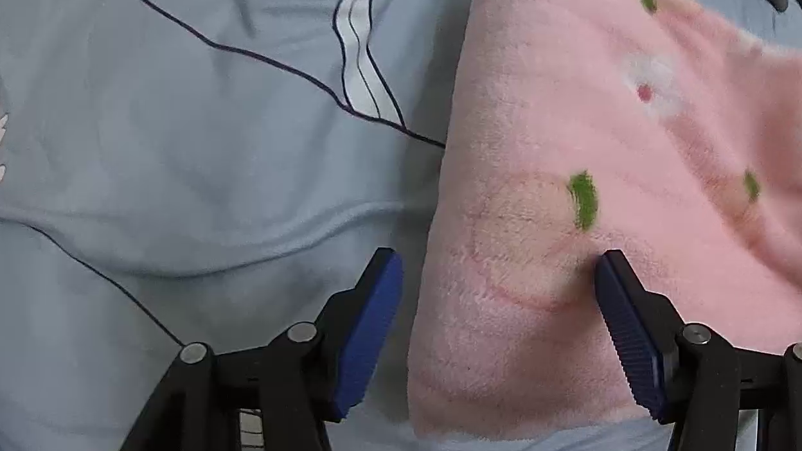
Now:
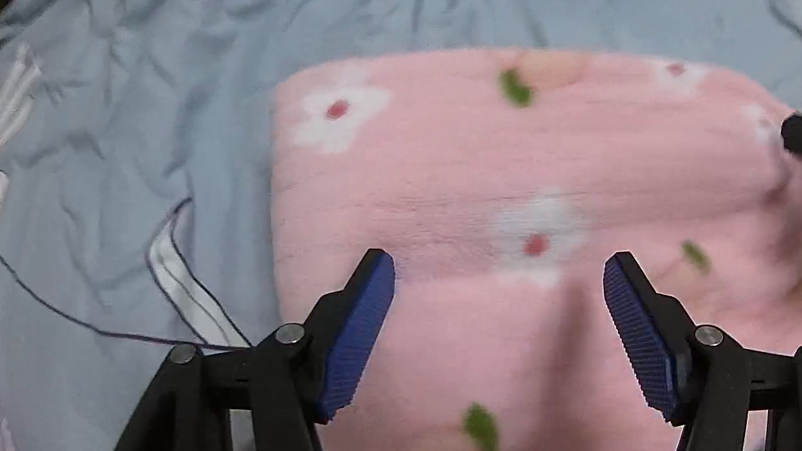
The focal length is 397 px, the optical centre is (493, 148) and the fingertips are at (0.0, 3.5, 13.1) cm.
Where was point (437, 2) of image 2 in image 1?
out of view
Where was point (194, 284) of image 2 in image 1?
[364, 52]
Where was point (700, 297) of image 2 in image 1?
[743, 219]
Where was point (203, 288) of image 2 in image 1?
[371, 60]
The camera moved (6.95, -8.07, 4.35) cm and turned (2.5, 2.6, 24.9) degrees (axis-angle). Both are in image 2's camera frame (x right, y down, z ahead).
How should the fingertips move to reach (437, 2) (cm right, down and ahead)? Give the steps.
In image 1: out of view, so can't triangulate
Depth by eye ~ 25.9 cm
Right of the camera ~ -3.9 cm
Down from the camera ~ -10.1 cm
Offset = (right, down, depth) - fingertips = (-3.9, -10.1, 25.9) - (0.0, 3.5, 13.1) = (-3.9, -13.6, 12.8) cm
Between the fingers? no
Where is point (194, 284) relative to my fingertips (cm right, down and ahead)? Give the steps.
In image 1: (364, 52)
Lens distortion: too large to triangulate
Depth by eye ~ 15.6 cm
Right of the camera ~ -15.8 cm
Down from the camera ~ 7.2 cm
Offset = (right, down, depth) - fingertips = (-15.8, 7.2, 15.6) - (0.0, 3.5, 13.1) = (-15.8, 3.7, 2.5) cm
Between the fingers? no
